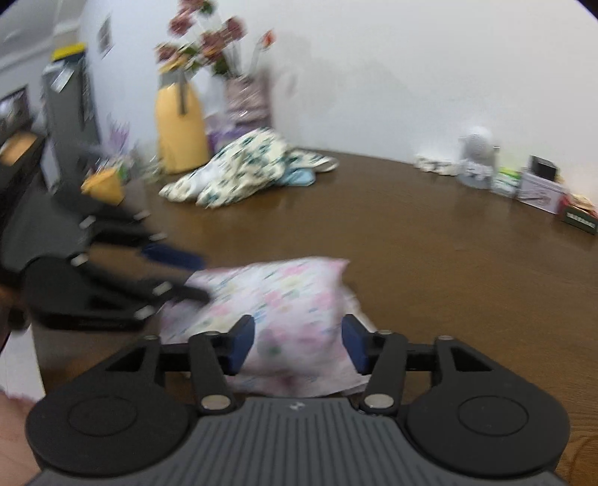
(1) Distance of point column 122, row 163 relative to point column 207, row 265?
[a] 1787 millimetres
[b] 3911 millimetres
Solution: [a]
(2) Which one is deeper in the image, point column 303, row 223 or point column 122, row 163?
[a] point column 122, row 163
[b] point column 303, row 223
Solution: [a]
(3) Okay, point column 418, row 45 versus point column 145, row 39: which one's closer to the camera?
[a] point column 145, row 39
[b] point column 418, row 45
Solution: [b]
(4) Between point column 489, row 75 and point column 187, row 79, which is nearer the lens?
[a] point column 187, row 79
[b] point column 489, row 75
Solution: [b]
